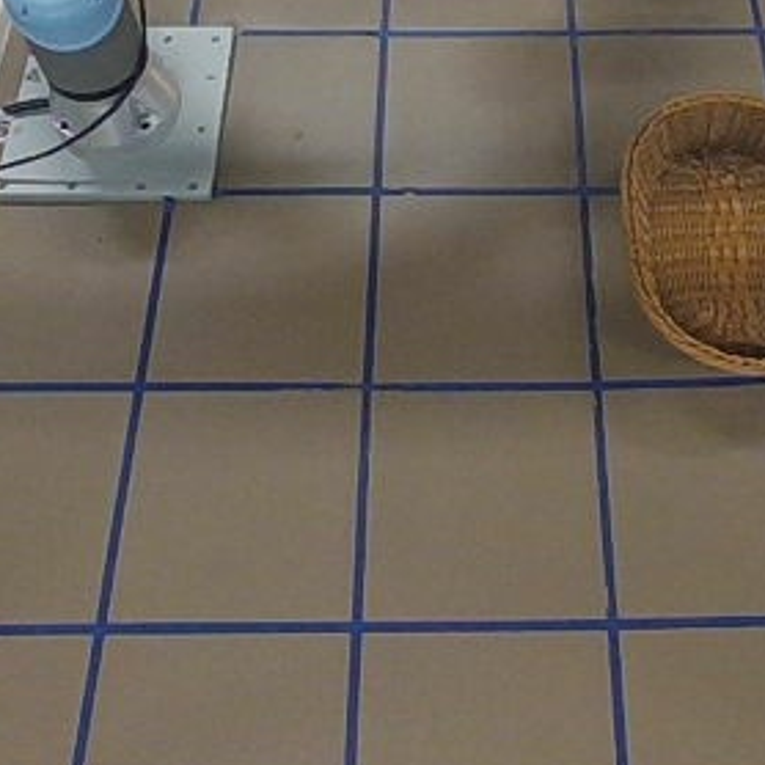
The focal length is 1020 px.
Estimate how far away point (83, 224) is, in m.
1.162
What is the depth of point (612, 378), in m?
1.065
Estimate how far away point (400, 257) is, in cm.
114.3
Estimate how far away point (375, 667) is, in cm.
93.1
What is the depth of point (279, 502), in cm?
100.5
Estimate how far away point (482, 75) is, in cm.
126.8
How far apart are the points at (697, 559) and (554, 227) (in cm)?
39.0
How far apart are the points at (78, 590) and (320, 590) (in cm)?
23.0
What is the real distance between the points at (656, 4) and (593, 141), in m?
0.235
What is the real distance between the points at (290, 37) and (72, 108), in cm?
29.1
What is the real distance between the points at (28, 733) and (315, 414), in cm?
37.8
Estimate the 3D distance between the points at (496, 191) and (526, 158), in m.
0.060
